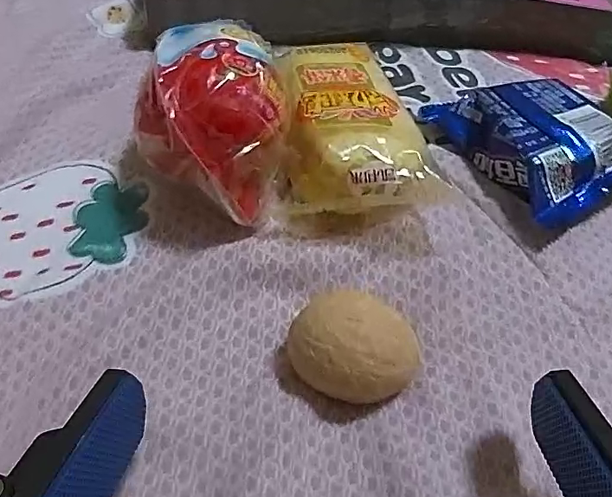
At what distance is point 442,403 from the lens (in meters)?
0.136

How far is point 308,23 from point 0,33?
0.559 ft

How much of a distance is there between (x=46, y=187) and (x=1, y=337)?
60mm

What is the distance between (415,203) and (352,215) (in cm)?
2.3

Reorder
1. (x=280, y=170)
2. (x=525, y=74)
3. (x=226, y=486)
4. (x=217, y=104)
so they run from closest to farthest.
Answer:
(x=226, y=486) < (x=217, y=104) < (x=280, y=170) < (x=525, y=74)

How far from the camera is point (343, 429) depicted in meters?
0.132

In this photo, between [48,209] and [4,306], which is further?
[48,209]

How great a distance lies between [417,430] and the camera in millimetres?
131

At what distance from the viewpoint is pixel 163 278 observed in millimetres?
158

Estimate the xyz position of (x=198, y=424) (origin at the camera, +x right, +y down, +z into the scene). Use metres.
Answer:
(-0.028, 0.045, 0.131)

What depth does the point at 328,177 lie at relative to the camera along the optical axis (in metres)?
0.161

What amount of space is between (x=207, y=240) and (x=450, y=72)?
150mm

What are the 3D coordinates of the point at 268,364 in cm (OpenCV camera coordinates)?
(-1.0, 3.1, 14.3)

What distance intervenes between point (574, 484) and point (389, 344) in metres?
0.059

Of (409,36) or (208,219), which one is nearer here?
(208,219)

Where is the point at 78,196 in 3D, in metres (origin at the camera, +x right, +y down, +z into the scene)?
(-0.080, -0.018, 0.176)

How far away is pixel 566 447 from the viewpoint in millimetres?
93

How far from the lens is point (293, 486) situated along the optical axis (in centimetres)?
12.2

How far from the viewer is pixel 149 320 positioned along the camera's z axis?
0.149 meters

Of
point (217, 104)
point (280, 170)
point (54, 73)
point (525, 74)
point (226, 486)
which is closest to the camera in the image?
point (226, 486)

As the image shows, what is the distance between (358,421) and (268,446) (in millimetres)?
24

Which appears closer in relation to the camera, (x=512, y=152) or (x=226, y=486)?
(x=226, y=486)

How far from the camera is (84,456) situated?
8.8 cm
